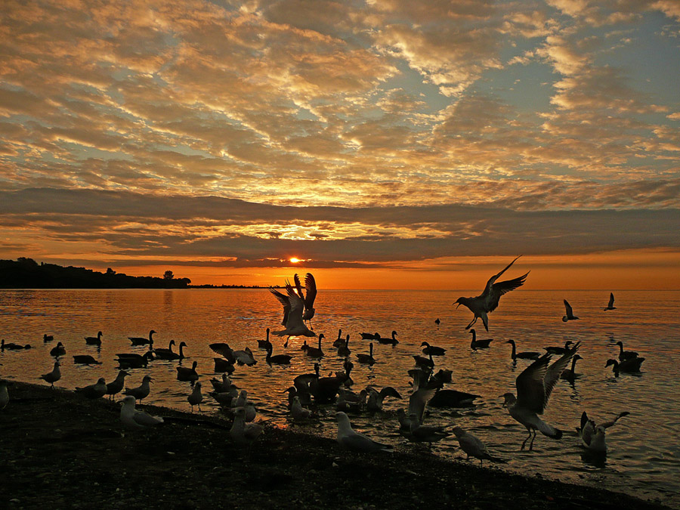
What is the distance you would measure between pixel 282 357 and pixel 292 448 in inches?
600

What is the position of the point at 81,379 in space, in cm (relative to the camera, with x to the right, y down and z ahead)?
(-1178, 567, 2102)

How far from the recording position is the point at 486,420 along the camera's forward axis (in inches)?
591

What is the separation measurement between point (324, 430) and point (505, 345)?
84.2 feet

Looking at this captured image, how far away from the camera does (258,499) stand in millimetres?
8133

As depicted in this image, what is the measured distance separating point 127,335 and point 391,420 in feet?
99.3

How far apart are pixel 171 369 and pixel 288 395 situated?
884 cm

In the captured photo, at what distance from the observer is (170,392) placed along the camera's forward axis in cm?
1870

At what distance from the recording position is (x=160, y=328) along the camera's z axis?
45.3 meters

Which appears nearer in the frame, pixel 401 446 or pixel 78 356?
pixel 401 446

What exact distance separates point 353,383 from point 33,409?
1186 cm

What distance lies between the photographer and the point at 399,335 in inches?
1688

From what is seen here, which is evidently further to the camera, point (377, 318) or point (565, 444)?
point (377, 318)

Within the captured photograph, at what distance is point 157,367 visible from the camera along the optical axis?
24266 millimetres

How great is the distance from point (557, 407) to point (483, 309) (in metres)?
4.39

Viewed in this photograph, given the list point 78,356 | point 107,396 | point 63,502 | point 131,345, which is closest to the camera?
point 63,502

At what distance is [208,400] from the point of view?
17703mm

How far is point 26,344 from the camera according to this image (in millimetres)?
31297

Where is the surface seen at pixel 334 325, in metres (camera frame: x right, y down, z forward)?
(-0.65, 8.05, 52.91)

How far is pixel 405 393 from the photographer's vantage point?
18.7 m

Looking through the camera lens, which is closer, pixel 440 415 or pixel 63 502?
pixel 63 502

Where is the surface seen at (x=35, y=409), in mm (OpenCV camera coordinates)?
(-9259, 4681, 14023)

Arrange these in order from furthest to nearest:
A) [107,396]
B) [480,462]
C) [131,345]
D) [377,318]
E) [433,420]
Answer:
[377,318] > [131,345] > [107,396] > [433,420] > [480,462]
